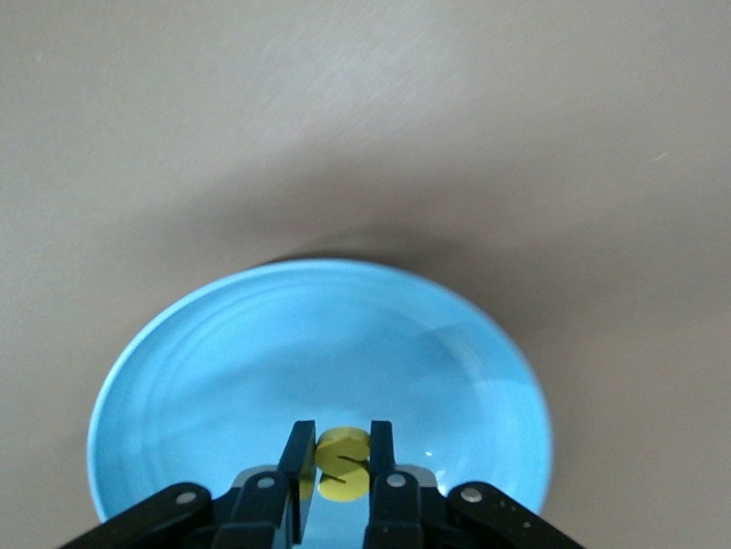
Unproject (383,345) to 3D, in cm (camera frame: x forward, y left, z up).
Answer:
(19.6, -0.6, -2.9)

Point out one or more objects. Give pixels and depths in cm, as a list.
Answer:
- blue plate [229,378]: 19.8 cm

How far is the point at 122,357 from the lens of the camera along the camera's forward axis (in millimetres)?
171

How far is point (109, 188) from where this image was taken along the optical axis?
0.589 feet

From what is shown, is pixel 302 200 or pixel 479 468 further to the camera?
pixel 479 468

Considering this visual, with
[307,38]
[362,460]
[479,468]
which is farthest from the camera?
[479,468]

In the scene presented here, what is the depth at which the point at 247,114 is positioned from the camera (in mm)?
174

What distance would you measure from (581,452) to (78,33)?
0.950ft

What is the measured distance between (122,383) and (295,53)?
149 millimetres

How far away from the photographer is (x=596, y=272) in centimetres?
19.9

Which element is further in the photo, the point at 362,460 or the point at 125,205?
the point at 125,205

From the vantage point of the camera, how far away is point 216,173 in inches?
7.08

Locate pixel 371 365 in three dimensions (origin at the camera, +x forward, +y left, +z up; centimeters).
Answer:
(19.9, -0.1, -3.8)

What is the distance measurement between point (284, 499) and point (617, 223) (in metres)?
0.173

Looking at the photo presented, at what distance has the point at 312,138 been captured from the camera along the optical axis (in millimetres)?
178

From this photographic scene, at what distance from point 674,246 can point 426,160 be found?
0.119m

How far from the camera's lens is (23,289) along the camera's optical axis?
19.0cm

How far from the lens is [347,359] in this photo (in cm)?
19.8
